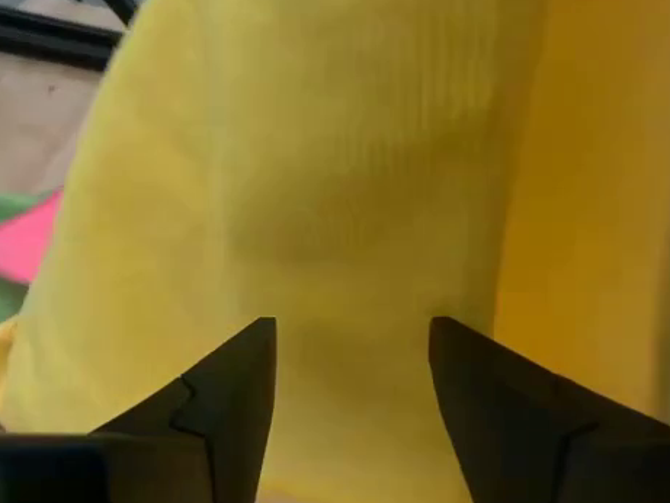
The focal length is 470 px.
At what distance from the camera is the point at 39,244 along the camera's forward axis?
29.2 cm

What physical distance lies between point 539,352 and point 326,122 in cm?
8.0

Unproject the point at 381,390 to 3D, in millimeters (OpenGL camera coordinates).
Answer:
(12, -35, -120)

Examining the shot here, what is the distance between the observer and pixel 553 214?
0.121 metres

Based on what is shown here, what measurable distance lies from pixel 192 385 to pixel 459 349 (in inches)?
1.95

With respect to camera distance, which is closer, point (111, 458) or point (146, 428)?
point (111, 458)

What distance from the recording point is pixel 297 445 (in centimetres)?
12.8

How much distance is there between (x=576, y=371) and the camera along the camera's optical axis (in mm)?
123

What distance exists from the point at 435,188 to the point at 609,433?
61mm

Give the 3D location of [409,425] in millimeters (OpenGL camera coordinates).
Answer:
(19, -44, -120)

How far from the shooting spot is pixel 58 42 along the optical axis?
0.510 m

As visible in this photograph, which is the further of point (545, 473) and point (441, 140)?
point (441, 140)

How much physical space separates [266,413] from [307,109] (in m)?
0.068

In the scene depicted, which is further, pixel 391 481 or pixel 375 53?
pixel 391 481

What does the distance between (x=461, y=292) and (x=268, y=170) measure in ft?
0.180

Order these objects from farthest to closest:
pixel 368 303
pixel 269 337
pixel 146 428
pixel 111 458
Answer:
pixel 368 303 > pixel 269 337 > pixel 146 428 > pixel 111 458

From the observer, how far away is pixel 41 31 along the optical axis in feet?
1.700

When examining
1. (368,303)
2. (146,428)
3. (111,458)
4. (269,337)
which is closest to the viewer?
(111,458)

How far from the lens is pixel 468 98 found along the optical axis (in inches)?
3.92

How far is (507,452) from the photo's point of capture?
74 mm

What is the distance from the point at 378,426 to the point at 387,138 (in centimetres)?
7.2

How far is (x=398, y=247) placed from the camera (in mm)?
111

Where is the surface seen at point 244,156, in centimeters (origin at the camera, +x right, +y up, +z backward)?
(-2.3, 2.4, -12.0)
